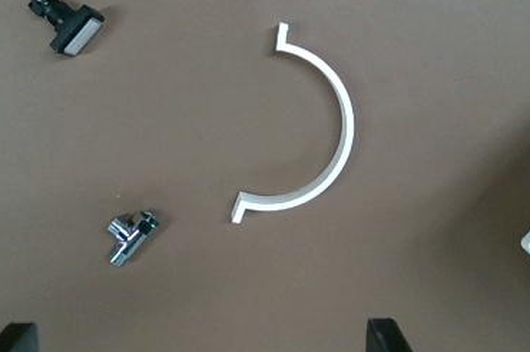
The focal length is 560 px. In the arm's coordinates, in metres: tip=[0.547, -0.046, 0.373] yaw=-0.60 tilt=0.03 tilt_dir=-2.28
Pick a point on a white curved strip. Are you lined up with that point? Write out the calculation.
White curved strip: pixel (247, 202)
Going straight down, the gripper lands at: (232, 141)
Offset right in the image ≈ 0.014 m
Offset up in the image ≈ -0.056 m
Image right, in the arm's axes = (cos(yaw), sin(yaw)) = (cos(-0.60), sin(-0.60)) = (0.825, -0.565)
Image up, in the arm's axes = (-sin(yaw), cos(yaw)) = (0.565, 0.825)
Move = offset right × image right + offset up × image up = 0.014 × (0.825, -0.565) + (-0.056) × (0.565, 0.825) = (-0.020, -0.054) m
Target = tip + move = (0.547, -0.046) + (-0.020, -0.054) = (0.527, -0.100) m
Distance to move = √((-0.020)² + (-0.054)²) = 0.058 m
Lined up (within 0.02 m)? 0.058 ≥ 0.02, so no
